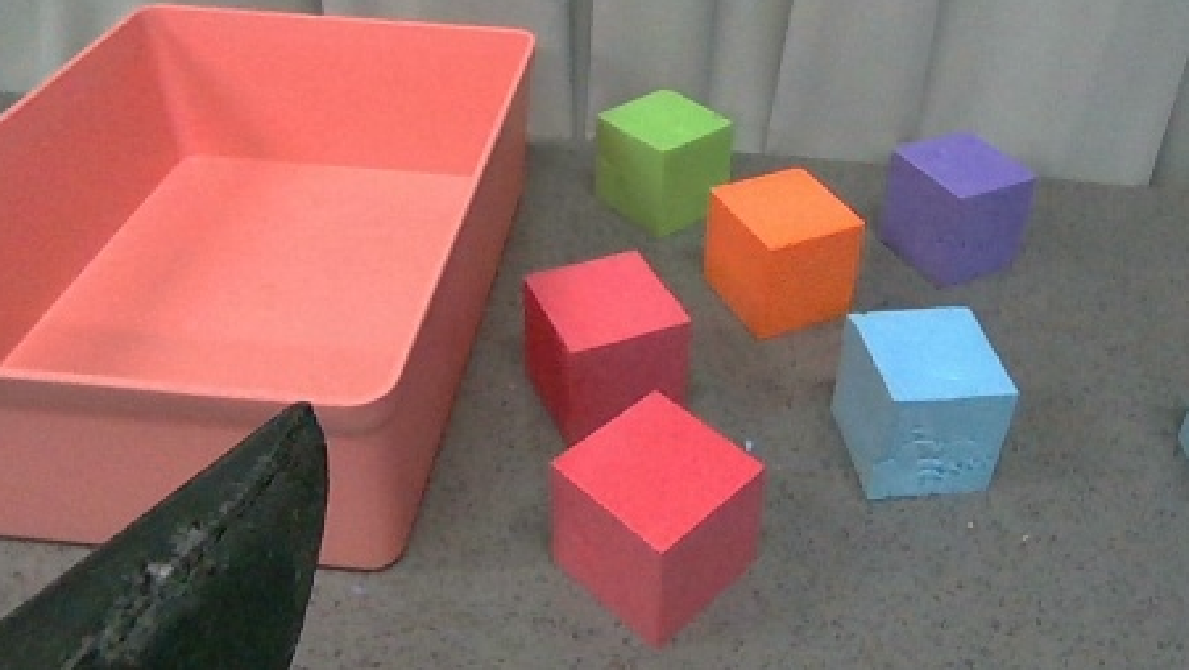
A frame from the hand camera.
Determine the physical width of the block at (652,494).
83 mm
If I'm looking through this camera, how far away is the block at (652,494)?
389 mm
